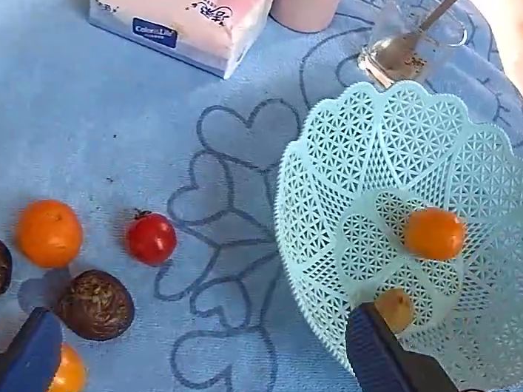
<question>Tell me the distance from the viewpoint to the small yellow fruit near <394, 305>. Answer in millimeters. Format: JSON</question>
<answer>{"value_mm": 250}</answer>
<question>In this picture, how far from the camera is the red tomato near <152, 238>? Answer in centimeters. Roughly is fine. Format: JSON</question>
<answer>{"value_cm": 26}</answer>
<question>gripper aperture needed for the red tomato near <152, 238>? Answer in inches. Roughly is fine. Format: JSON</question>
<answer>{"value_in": 1}</answer>
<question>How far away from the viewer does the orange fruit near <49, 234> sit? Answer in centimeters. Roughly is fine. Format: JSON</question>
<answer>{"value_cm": 24}</answer>
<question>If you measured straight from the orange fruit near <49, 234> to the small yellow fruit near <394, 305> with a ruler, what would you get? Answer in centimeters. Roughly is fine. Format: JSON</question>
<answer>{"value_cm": 20}</answer>
